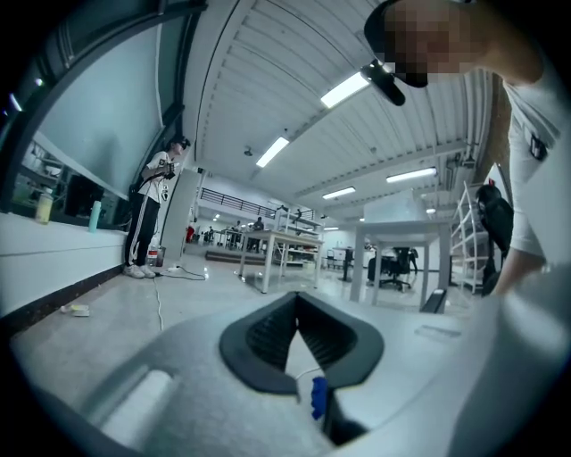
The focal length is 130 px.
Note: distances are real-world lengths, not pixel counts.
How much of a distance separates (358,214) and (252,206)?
4061 millimetres

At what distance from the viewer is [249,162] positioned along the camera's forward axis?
340.8cm

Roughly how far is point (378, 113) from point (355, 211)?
3.637 metres

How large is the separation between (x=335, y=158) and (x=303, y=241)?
2.300m

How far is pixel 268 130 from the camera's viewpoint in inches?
91.17

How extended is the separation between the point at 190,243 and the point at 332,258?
4350 mm

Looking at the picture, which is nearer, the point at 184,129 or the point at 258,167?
the point at 184,129

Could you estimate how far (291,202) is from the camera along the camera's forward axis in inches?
189.21

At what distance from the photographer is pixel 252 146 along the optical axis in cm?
279.1

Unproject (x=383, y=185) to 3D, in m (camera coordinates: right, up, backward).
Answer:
(2.803, 1.248, -3.501)

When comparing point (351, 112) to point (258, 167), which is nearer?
point (351, 112)

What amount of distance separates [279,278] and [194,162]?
369.5 cm

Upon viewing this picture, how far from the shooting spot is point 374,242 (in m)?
1.129

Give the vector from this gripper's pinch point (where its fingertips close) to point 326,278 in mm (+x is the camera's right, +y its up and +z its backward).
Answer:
(759, -1069, -2608)

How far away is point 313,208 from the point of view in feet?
15.770

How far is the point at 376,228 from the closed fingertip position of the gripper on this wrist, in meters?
0.786

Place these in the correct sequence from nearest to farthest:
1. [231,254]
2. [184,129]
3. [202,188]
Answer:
1. [184,129]
2. [231,254]
3. [202,188]

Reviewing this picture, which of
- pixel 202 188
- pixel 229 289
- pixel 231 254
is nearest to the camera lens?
pixel 229 289

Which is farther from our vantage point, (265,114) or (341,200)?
(341,200)

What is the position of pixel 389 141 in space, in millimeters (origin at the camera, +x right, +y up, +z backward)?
(1954, 1679, -2032)

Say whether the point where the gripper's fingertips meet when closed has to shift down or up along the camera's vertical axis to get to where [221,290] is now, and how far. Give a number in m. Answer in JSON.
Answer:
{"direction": "down", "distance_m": 0.631}

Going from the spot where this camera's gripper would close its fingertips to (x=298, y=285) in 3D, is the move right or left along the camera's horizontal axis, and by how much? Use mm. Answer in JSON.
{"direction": "right", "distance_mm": 122}

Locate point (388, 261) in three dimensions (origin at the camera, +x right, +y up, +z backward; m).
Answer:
(1.844, -0.650, -2.159)

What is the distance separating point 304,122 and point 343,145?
3.194ft

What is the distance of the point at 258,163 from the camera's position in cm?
291.8

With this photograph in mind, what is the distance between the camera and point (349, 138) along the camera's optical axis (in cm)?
225.1

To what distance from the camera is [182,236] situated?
2077mm
